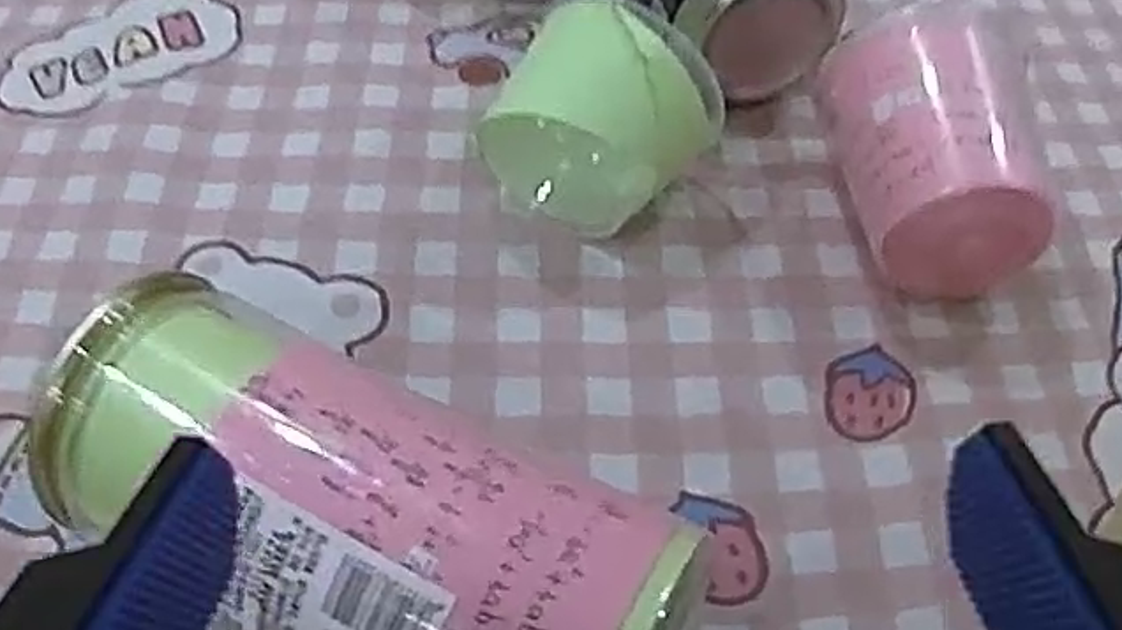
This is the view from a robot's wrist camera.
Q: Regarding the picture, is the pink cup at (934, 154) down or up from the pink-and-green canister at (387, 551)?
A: up
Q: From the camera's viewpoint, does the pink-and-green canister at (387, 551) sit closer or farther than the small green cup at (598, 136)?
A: closer
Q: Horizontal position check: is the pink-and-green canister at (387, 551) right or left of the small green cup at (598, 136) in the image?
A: left
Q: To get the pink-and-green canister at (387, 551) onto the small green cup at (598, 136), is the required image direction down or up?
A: up
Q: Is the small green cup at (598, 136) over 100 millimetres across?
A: no
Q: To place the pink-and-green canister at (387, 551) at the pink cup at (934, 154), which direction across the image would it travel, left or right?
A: right
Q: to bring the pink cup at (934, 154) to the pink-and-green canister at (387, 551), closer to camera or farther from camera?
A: closer
